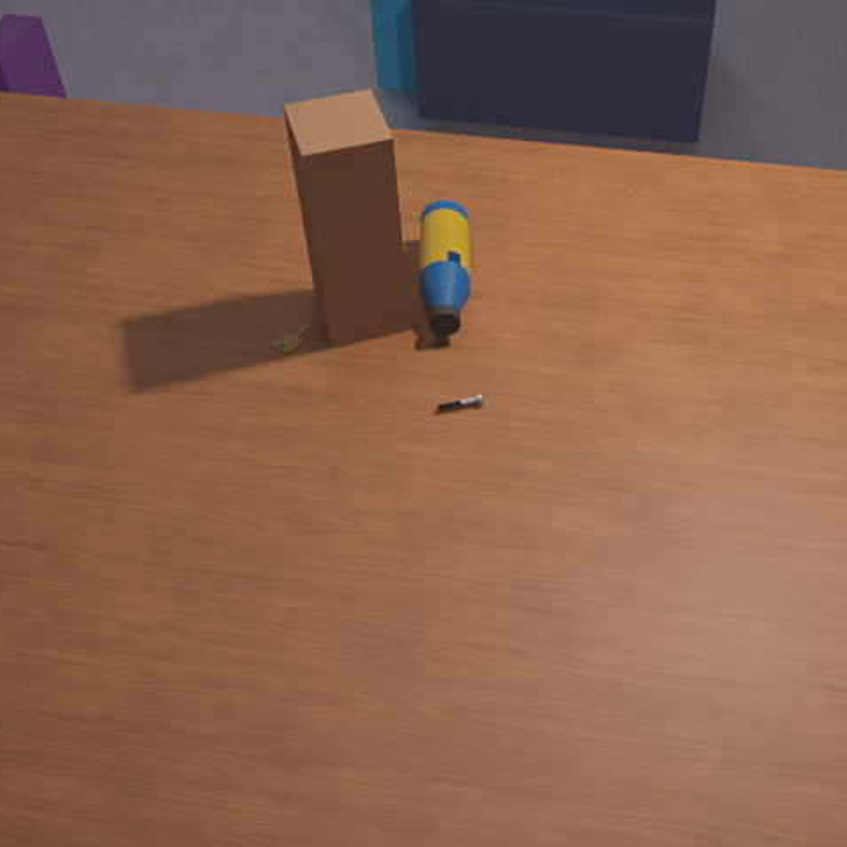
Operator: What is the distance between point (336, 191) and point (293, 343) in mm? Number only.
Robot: 187
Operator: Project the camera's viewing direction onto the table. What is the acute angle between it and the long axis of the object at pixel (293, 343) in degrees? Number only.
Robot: 43
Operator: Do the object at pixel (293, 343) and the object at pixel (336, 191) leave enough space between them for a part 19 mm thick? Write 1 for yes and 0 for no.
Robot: 0
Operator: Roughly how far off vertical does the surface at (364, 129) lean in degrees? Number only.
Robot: 90
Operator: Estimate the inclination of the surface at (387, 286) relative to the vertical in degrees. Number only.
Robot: 0
